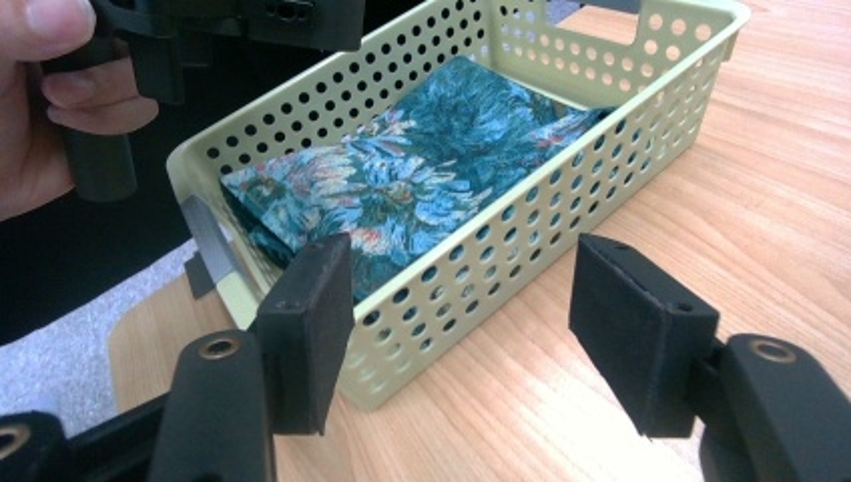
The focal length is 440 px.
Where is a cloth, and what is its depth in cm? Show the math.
Pixel: (422, 169)
Edge pixels: (274, 248), (555, 102)
Size in the image = √((555 − 274)² + (248 − 102)²) = 317 px
Real size ≈ 21.4 cm
Depth = focal length × real size / size in the image = 440 × 21.4 / 317 = 29.7 cm
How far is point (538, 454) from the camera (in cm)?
19.0
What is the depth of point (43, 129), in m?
0.192
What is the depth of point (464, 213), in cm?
26.2
